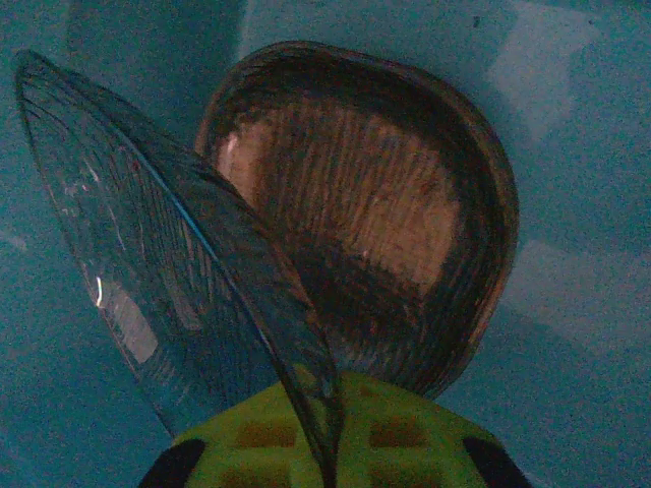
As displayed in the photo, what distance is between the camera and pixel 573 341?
0.15 meters

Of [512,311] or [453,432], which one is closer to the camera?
[453,432]

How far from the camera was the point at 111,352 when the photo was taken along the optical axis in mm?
176

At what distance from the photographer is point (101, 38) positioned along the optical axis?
0.15m

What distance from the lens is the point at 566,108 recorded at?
135 mm

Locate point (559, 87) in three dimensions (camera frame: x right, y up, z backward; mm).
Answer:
(79, 55, -134)

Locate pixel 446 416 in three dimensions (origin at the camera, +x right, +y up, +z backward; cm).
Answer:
(2.1, -3.0, -7.0)

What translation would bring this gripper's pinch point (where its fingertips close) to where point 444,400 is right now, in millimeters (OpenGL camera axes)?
(56, -40, -100)

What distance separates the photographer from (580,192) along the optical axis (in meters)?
0.14

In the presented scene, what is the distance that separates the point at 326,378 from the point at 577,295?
4.87 inches

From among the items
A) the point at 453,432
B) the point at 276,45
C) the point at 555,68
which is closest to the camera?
the point at 453,432

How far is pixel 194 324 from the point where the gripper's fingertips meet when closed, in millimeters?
80

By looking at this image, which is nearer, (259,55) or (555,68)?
(555,68)

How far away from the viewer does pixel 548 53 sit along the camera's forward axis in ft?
0.43

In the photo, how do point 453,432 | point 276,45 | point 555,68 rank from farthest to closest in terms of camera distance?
point 276,45, point 555,68, point 453,432

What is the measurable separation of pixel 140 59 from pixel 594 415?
0.771ft

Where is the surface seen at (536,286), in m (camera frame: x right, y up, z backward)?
(0.083, -0.015, -0.157)

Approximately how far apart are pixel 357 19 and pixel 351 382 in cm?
14.5

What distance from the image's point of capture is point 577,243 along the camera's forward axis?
14.4cm

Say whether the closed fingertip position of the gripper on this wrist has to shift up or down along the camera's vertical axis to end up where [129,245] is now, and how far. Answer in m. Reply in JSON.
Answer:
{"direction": "up", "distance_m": 0.036}

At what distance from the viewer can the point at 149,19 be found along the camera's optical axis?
0.16 metres

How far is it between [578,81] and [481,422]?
5.86 inches

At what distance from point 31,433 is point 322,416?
13.8cm

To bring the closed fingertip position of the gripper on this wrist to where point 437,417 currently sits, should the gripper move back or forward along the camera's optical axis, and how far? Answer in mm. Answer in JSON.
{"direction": "back", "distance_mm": 24}

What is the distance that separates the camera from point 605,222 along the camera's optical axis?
13.8cm

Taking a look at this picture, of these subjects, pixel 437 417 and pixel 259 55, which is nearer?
pixel 437 417
